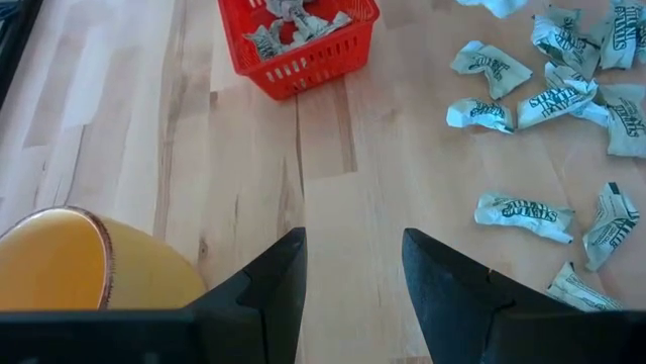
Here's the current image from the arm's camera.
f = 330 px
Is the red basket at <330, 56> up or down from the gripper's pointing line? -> You'd move up.
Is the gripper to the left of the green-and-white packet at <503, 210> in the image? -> Yep.
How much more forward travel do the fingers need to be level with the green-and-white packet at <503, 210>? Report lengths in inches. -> 3.6 inches or so.
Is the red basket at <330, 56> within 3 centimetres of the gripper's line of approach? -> Nope.
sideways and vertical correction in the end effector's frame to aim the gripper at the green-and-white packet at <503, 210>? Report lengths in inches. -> Go 4.0 inches right and 1.2 inches down.
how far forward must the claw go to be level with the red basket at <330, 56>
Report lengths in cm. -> 17.5 centimetres from the fingertips.
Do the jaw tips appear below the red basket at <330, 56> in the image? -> Yep.
